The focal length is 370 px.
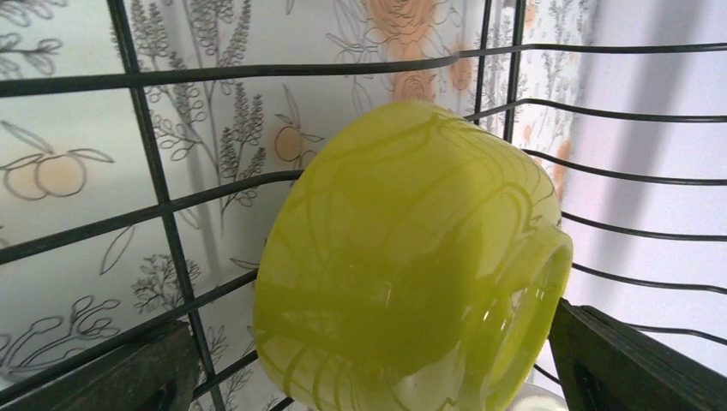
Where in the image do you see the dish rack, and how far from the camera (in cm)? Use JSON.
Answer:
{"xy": [164, 208], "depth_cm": 9.9}

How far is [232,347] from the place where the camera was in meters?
0.126

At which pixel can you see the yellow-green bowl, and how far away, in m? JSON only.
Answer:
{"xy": [412, 258], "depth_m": 0.080}

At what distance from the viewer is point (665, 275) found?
34.1 cm

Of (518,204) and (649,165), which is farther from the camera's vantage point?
(649,165)

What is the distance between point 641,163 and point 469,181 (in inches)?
12.83

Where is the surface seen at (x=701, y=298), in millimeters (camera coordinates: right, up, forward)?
(301, -80, 327)

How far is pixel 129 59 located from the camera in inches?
3.34

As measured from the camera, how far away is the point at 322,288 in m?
0.084

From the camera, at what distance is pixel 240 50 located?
0.103 meters

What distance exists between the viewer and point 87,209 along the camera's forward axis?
8.6cm

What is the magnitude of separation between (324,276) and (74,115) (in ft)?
0.216

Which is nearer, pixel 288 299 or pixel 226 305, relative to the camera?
pixel 288 299

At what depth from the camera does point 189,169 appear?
0.101m

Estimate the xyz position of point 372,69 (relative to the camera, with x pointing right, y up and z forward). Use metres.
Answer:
(0.003, 0.053, 0.140)

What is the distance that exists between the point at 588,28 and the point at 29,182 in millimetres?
373

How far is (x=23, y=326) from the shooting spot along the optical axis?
8.3cm

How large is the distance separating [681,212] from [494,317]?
1.116 ft

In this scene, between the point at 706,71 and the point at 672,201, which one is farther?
the point at 672,201
